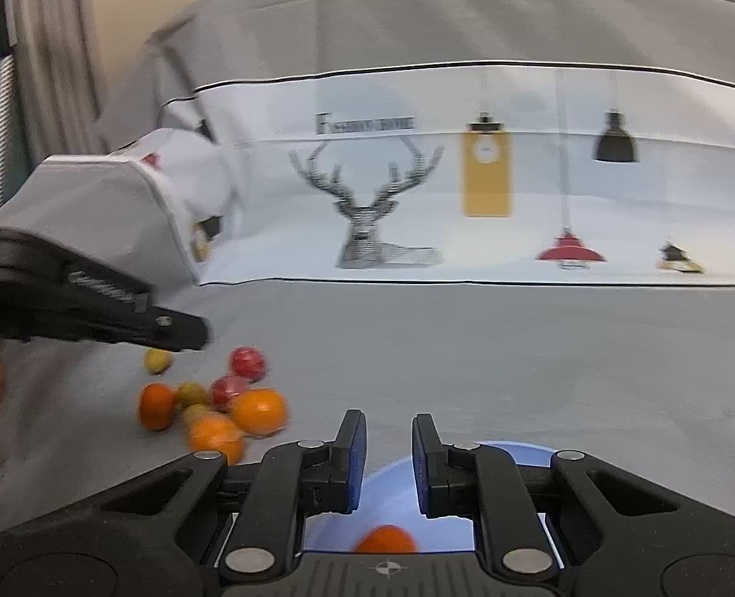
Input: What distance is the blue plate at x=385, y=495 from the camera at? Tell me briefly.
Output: Around 265mm.
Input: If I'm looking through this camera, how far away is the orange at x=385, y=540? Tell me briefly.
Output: About 218mm from the camera.
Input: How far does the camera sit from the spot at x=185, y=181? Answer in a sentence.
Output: Its depth is about 545mm.
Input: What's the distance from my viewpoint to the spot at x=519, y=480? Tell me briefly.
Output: Maybe 81mm.
